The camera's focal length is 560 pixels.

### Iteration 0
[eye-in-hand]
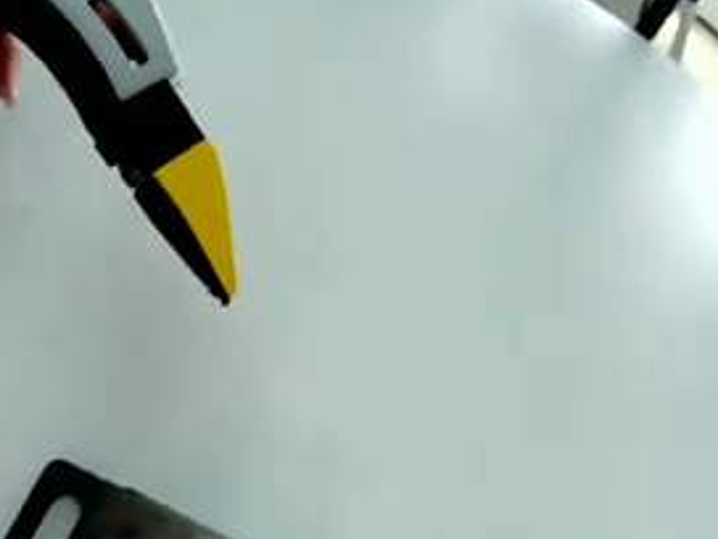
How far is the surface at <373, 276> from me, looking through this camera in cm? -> about 25.6 centimeters
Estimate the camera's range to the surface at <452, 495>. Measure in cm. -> about 21.4 centimeters
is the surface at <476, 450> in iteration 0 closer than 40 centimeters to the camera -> yes
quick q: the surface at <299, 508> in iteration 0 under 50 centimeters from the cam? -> yes

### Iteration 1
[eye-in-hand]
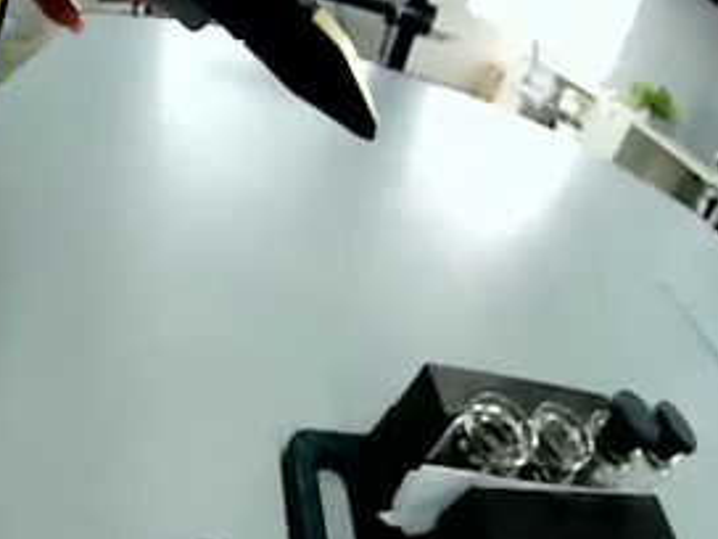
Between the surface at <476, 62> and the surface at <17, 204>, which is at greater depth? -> the surface at <476, 62>
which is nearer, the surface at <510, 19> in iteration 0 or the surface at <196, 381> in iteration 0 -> the surface at <196, 381> in iteration 0
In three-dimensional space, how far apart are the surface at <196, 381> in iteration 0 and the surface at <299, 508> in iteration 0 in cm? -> about 6.3 centimeters

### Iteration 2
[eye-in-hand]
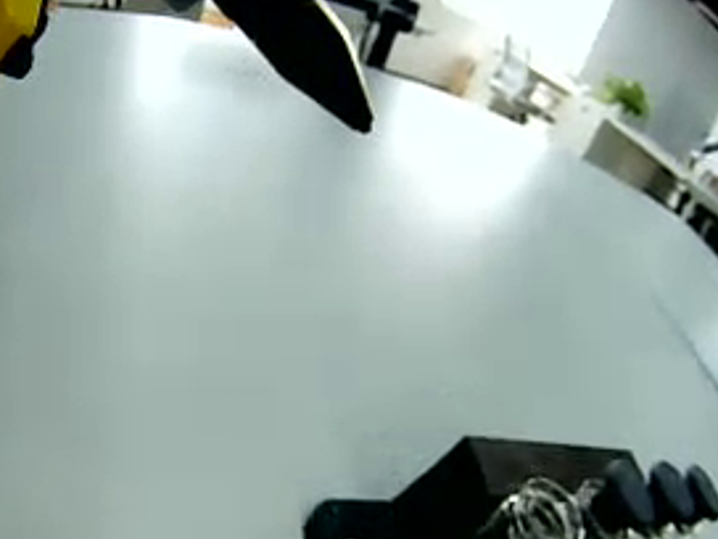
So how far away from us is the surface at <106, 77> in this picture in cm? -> about 37.3 centimeters
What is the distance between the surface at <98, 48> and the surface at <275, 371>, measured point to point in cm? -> about 39.5 centimeters
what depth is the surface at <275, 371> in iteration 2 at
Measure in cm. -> about 18.9 centimeters
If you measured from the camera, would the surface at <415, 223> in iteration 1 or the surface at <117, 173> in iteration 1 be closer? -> the surface at <117, 173> in iteration 1
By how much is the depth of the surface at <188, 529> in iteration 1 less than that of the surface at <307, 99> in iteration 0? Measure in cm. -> 18.0 centimeters
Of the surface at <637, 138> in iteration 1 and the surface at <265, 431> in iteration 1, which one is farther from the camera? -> the surface at <637, 138> in iteration 1
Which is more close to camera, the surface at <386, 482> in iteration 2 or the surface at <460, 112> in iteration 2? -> the surface at <386, 482> in iteration 2
